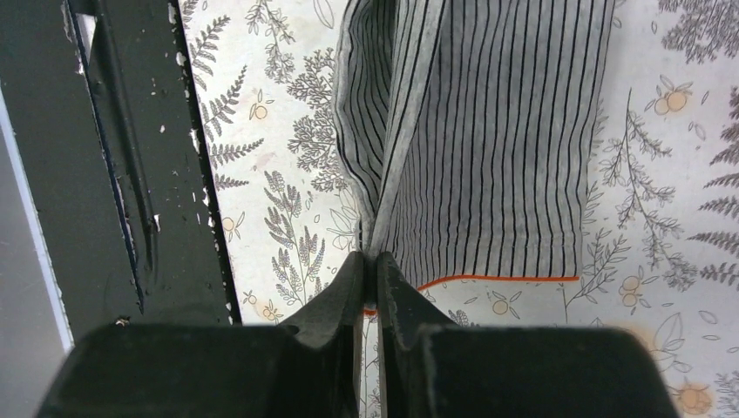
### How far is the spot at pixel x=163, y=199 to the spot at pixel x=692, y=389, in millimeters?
351 mm.

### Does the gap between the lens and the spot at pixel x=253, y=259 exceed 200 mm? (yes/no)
Yes.

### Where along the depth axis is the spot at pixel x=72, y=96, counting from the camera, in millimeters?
230 mm.

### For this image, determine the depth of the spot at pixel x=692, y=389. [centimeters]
23.0 cm.

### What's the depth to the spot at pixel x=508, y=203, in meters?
0.217 m.

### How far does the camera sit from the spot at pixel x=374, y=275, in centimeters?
11.4 cm.

